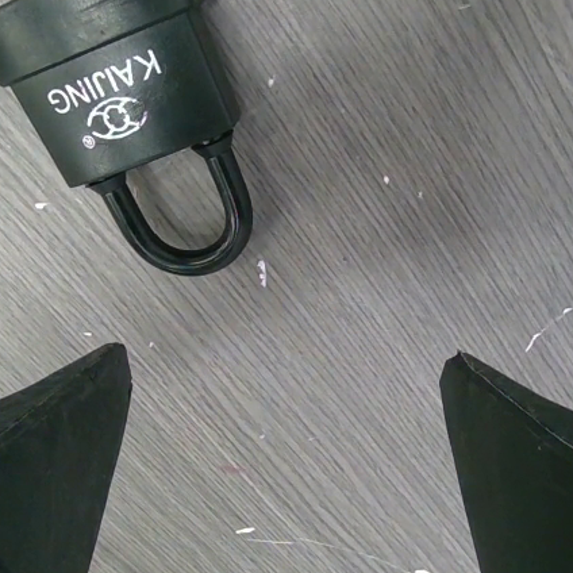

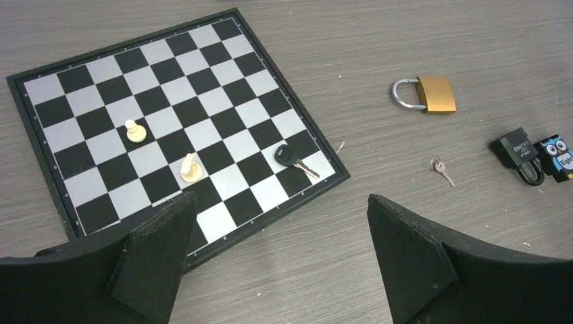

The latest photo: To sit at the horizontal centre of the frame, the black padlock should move left.
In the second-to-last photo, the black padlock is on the left.
